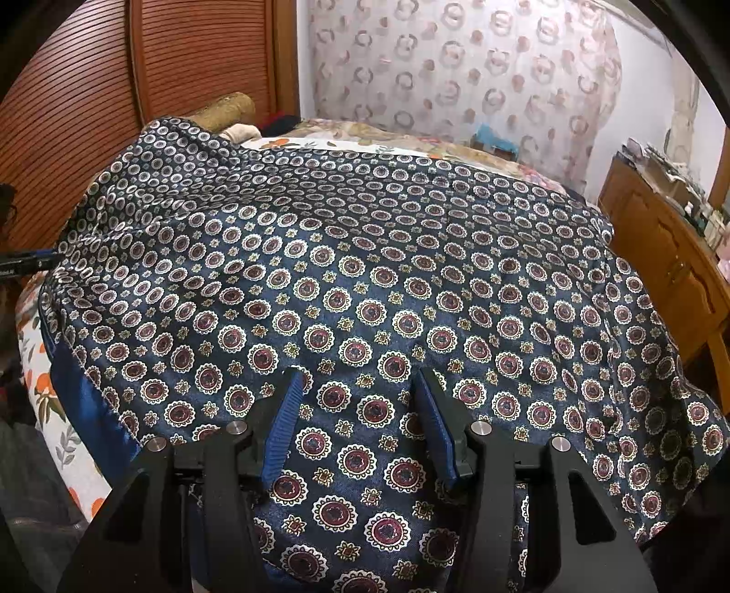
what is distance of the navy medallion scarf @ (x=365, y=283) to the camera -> 156 mm
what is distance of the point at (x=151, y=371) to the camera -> 114 mm
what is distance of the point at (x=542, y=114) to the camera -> 1232 mm
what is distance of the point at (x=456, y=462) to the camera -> 61 mm
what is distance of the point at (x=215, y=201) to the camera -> 215 mm
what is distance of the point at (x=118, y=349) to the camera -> 117 mm
